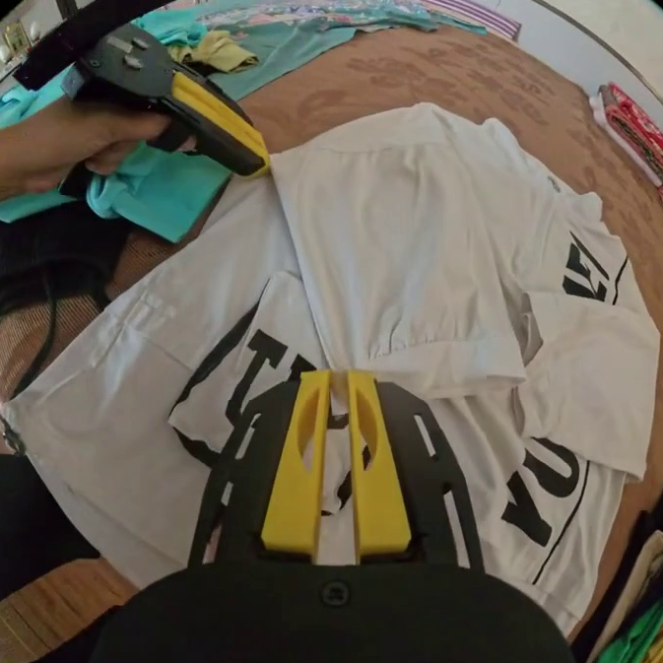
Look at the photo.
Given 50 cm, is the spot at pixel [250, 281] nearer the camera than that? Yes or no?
Yes
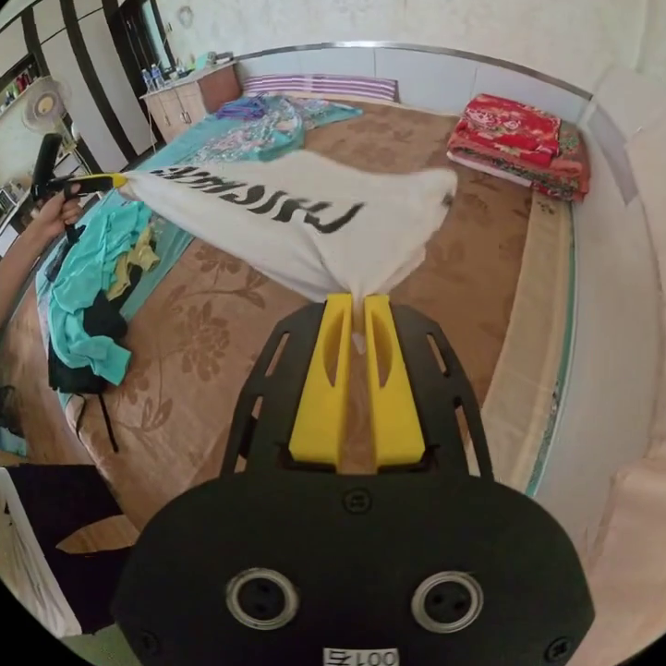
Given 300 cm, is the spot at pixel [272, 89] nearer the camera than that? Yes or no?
Yes
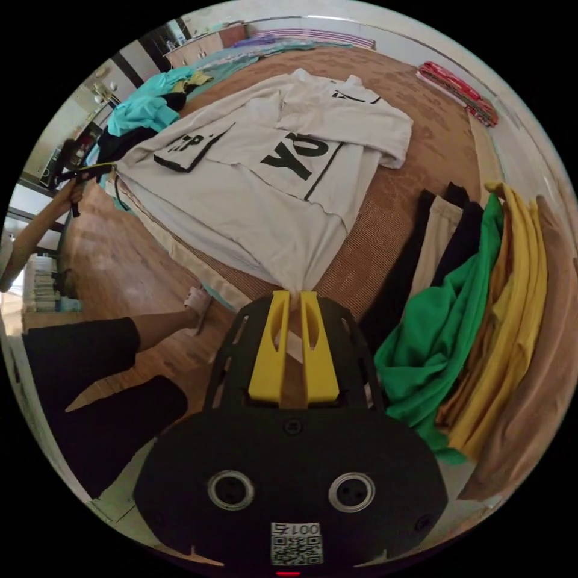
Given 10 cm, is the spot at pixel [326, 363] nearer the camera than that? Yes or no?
Yes
